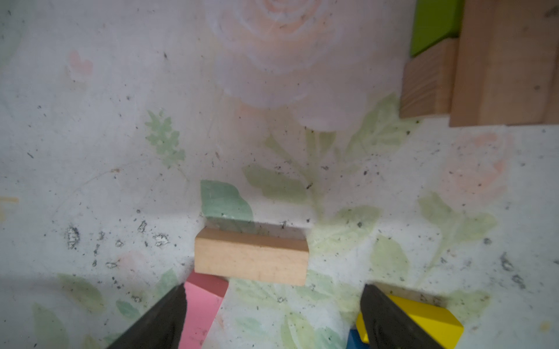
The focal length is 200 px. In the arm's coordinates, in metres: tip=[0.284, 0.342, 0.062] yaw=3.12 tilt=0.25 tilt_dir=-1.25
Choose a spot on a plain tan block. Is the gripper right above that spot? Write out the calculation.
Plain tan block: at (251, 256)
Going straight down, the gripper lands at: (276, 254)
Error right in the image ≈ -0.016 m
Error up in the image ≈ -0.002 m
Image right, in the arm's axes = (cos(yaw), sin(yaw)) = (cos(3.12), sin(3.12)) = (-1.000, 0.022)
Image up, in the arm's axes = (-sin(yaw), cos(yaw)) = (-0.022, -1.000)
Move = error right × image right + error up × image up = -0.016 × (-1.000, 0.022) + (-0.002) × (-0.022, -1.000) = (0.016, 0.002) m
New position = tip + move = (0.284, 0.342) + (0.016, 0.002) = (0.300, 0.344) m
Distance to move = √(0.016² + 0.002²) = 0.016 m
Lined up (within 0.02 m)? 0.016 < 0.02, so yes
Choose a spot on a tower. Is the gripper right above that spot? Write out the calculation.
Tower: at (498, 60)
Going straight down, the gripper lands at: (276, 254)
Error right in the image ≈ 0.086 m
Error up in the image ≈ 0.096 m
Image right, in the arm's axes = (cos(yaw), sin(yaw)) = (cos(3.12), sin(3.12)) = (-1.000, 0.022)
Image up, in the arm's axes = (-sin(yaw), cos(yaw)) = (-0.022, -1.000)
Move = error right × image right + error up × image up = 0.086 × (-1.000, 0.022) + 0.096 × (-0.022, -1.000) = (-0.088, -0.094) m
New position = tip + move = (0.284, 0.342) + (-0.088, -0.094) = (0.196, 0.248) m
Distance to move = √((-0.088)² + (-0.094)²) = 0.129 m
Lined up (within 0.02 m)? 0.129 ≥ 0.02, so no
